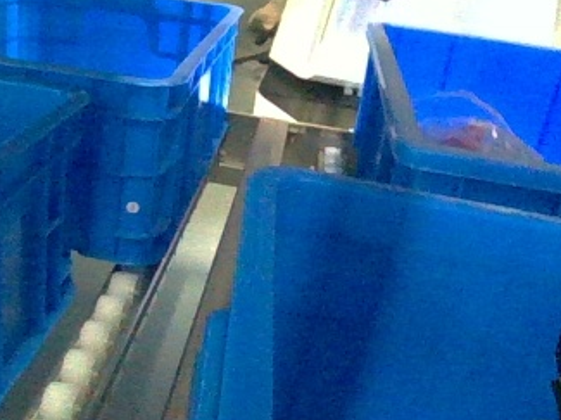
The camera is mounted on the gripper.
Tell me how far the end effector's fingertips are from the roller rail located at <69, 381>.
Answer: Approximately 40.4 centimeters.
